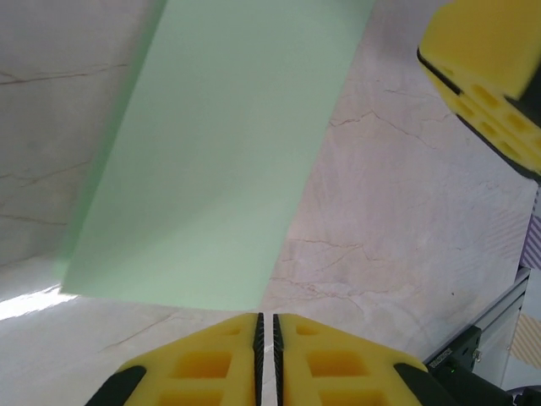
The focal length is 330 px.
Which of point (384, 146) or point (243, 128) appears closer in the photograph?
point (243, 128)

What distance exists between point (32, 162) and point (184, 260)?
6.7 cm

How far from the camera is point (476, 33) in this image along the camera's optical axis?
0.302 feet

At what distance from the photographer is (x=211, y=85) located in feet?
0.430

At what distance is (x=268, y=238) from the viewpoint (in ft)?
0.554

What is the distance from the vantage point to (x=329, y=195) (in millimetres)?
190

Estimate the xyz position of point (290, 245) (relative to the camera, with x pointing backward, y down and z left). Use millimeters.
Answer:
(-180, 22, -13)

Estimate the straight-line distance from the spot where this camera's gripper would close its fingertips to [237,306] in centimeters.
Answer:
7.7

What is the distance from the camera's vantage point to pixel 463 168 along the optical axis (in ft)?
0.966

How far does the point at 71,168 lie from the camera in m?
0.108

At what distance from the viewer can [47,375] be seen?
0.118m

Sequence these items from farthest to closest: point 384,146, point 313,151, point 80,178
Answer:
point 384,146
point 313,151
point 80,178

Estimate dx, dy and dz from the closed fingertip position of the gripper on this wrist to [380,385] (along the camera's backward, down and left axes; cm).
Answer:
(3.6, -0.4, -1.9)

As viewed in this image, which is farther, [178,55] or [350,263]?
[350,263]

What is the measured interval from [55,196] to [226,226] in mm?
68

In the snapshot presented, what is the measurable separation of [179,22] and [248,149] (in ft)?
0.183

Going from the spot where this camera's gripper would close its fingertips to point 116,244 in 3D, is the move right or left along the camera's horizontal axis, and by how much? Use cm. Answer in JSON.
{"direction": "left", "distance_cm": 5.6}

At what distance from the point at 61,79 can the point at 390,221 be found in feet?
0.692

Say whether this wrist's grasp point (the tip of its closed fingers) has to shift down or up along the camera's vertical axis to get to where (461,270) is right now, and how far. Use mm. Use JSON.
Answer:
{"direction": "down", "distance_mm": 35}

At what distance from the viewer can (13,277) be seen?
10.5cm

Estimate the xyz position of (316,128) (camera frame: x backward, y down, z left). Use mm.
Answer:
(-172, -39, -26)

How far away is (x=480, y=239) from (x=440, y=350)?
0.133m

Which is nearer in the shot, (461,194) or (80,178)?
(80,178)

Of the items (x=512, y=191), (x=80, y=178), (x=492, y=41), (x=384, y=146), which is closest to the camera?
(x=492, y=41)

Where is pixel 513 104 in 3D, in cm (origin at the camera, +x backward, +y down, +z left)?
(-8.8, -2.7, -6.7)

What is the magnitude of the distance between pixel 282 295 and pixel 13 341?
4.76 inches

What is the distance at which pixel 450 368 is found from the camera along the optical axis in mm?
354
